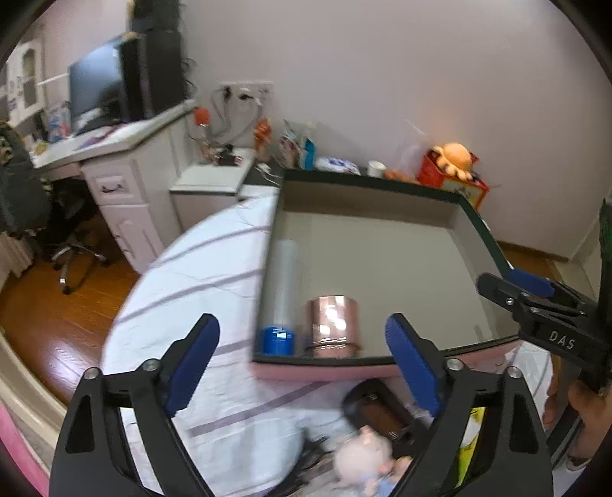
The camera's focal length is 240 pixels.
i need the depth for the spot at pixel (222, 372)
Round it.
17 cm

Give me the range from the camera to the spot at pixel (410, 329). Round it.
9 cm

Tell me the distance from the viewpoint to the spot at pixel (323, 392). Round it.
16 cm

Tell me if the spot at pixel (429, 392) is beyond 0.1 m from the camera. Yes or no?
no

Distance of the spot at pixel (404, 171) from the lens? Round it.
100 cm

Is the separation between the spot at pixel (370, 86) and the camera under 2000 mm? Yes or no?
yes

